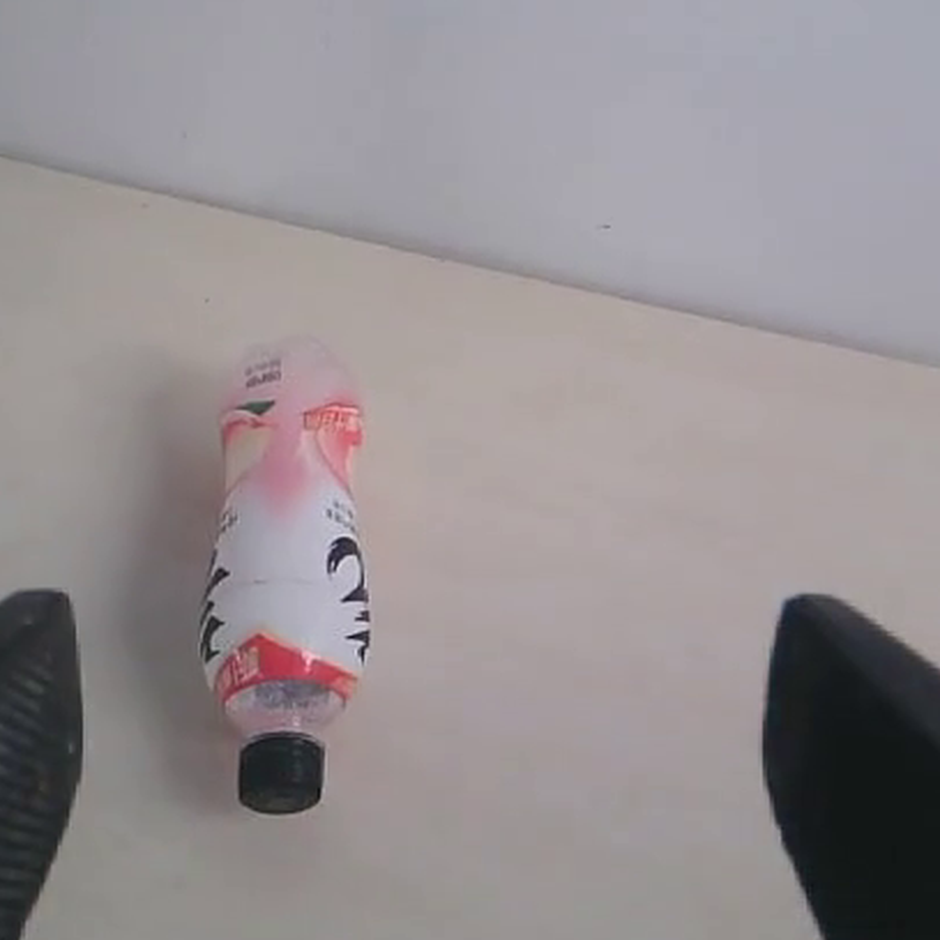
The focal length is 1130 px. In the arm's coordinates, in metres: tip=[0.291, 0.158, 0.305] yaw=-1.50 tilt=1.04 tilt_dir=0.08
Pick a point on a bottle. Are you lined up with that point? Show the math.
Bottle: at (291, 567)
Where the gripper would land, going straight down: below the image
Gap right in the image ~ -0.050 m
Gap up in the image ~ 0.165 m
Image right, in the arm's axes = (cos(yaw), sin(yaw)) = (cos(-1.50), sin(-1.50)) = (0.071, -0.997)
Image up, in the arm's axes = (-sin(yaw), cos(yaw)) = (0.997, 0.071)
Move = gap right * image right + gap up * image up = -0.050 * (0.071, -0.997) + 0.165 * (0.997, 0.071) = (0.161, 0.062) m
New position = tip + move = (0.291, 0.158) + (0.161, 0.062) = (0.452, 0.220) m
Length of the move = sqrt(0.161**2 + 0.062**2) = 0.173 m
Lined up (within 0.02 m)? 0.173 >= 0.02, so no
